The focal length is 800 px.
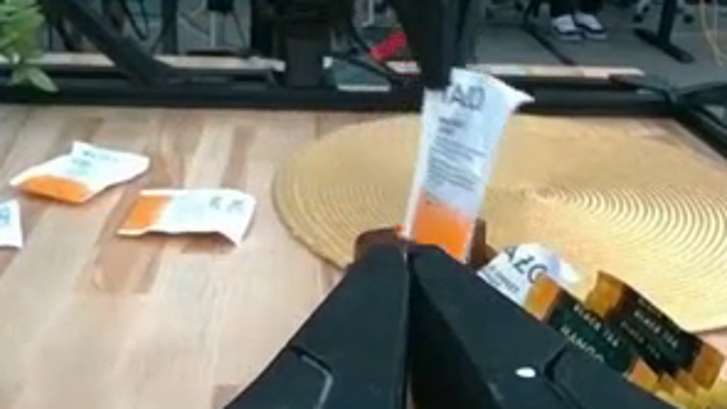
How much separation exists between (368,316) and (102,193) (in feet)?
1.612

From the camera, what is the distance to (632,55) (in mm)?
3872

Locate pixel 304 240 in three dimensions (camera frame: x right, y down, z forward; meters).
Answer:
(-0.037, 0.021, 0.494)

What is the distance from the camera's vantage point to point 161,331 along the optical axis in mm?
399

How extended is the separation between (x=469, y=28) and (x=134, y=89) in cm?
42.5

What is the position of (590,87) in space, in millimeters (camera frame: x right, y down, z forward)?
(221, -115, 782)

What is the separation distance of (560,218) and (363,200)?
0.134m

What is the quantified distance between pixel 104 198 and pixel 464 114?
0.969 feet

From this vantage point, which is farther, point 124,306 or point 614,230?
point 614,230

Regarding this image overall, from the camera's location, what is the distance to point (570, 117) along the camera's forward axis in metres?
0.744

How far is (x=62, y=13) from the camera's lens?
0.677 metres

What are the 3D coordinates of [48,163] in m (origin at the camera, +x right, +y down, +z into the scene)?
(-0.231, -0.030, 0.577)

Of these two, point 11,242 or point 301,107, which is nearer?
point 11,242

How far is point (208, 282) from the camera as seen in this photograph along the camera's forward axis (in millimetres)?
444

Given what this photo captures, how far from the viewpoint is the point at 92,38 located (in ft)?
2.245

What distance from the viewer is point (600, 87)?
0.783 meters

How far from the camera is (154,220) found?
0.507 m

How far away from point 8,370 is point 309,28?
1.468ft

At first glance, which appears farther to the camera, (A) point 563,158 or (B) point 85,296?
(A) point 563,158

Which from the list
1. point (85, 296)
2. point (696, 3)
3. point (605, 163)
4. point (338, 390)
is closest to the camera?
point (338, 390)

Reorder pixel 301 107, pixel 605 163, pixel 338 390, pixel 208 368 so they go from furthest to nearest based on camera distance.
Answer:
pixel 301 107, pixel 605 163, pixel 208 368, pixel 338 390

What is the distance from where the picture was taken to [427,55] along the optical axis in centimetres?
36.0

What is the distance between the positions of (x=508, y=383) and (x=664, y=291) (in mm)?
426
